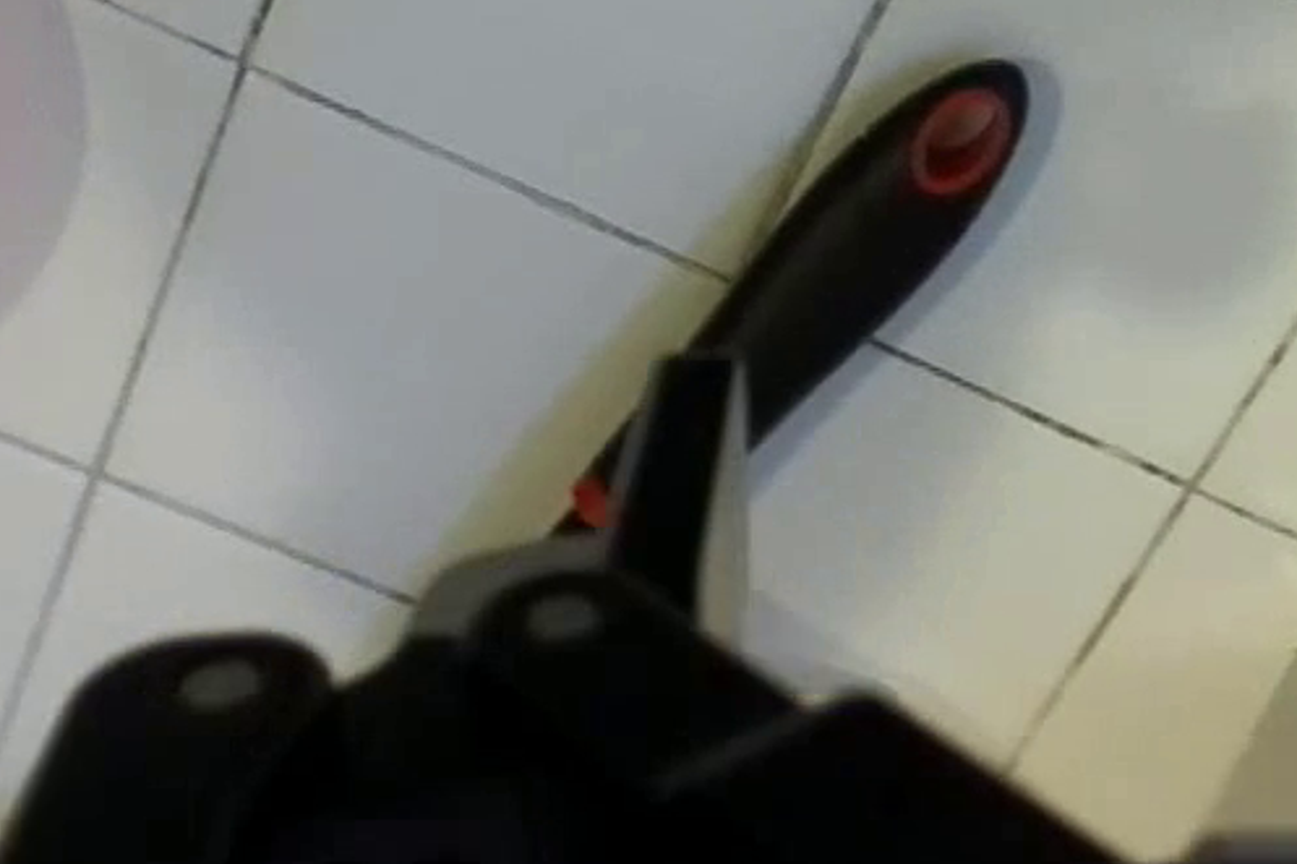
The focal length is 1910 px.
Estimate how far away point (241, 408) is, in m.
0.431
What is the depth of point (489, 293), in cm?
41.5
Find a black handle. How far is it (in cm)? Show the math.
Position in the image: (867, 233)
Endpoints: (811, 182), (916, 287)
Size in the image = √((916 - 811)² + (287 - 182)²) = 148 px
Physical size ≈ 3.0 cm
Depth = focal length × physical size / size in the image = 1910 × 3.0 / 148 = 38.7 cm
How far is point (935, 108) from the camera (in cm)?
37.4
